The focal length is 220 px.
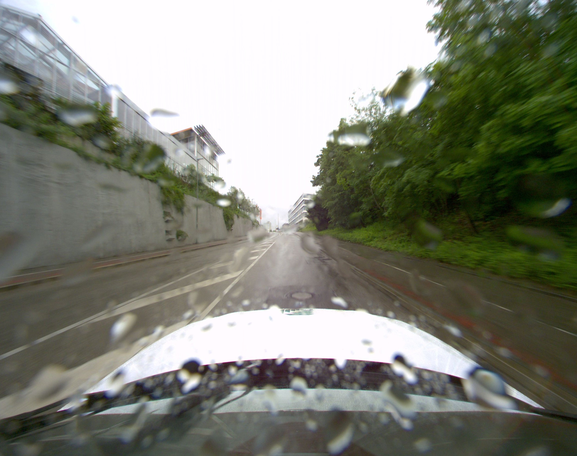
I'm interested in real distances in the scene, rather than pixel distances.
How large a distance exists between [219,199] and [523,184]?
30832 millimetres

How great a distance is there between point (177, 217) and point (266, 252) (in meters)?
9.29

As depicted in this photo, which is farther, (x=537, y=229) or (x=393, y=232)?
(x=393, y=232)

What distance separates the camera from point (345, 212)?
25.6 meters

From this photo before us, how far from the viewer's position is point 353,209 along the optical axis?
76.4 ft

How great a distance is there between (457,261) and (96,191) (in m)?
16.0

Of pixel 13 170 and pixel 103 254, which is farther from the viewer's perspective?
pixel 103 254

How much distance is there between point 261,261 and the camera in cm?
981

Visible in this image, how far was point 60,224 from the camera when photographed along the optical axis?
9.15m

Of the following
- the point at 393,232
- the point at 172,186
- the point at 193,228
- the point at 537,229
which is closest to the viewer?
the point at 537,229

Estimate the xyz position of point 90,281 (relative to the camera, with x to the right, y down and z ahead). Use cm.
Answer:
(-625, 166, 667)

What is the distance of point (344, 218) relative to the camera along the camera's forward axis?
2216cm

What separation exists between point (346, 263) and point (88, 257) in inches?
464

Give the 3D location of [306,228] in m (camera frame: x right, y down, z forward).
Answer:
(3.91, 0.44, 61.90)

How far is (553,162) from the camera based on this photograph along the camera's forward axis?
4.50 meters

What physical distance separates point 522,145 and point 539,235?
134 inches

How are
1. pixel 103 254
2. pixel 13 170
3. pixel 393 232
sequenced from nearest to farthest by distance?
pixel 13 170 < pixel 103 254 < pixel 393 232

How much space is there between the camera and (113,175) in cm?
1213

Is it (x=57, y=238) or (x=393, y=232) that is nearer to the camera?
(x=57, y=238)

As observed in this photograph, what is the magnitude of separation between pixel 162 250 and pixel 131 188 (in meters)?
4.53

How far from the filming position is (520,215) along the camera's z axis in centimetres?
847

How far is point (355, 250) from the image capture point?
494 inches

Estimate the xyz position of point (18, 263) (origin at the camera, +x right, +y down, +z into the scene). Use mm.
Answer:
(-9719, 1272, 7655)
